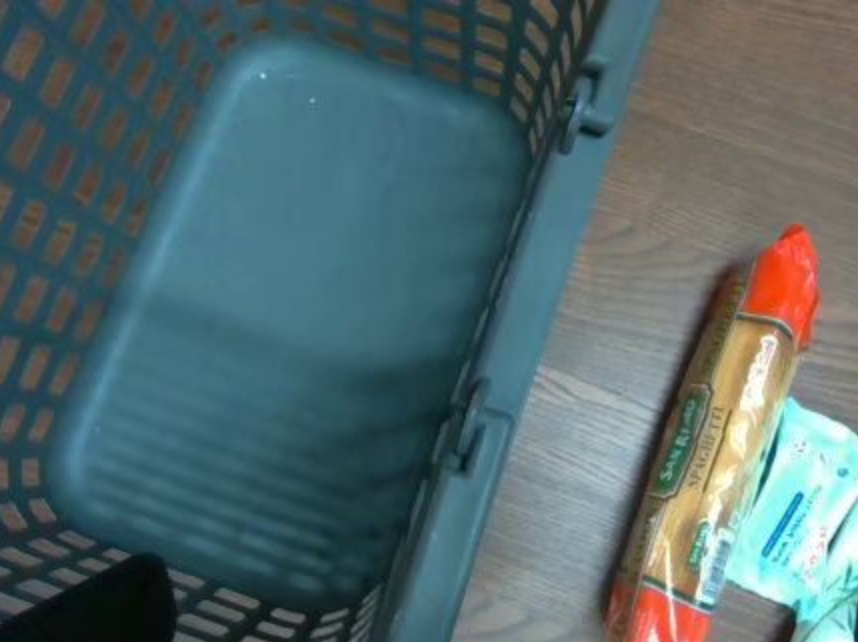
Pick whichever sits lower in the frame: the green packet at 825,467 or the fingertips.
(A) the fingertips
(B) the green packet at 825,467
A
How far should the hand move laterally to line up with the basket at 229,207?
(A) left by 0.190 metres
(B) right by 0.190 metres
A
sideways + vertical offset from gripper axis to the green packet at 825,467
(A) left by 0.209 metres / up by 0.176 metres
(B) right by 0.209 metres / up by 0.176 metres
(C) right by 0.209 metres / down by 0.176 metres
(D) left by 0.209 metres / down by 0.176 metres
C
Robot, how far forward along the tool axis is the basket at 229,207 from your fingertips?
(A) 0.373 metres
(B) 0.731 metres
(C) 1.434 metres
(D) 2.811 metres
A
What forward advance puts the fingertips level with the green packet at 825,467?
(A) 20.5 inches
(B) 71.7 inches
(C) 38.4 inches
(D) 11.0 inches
D
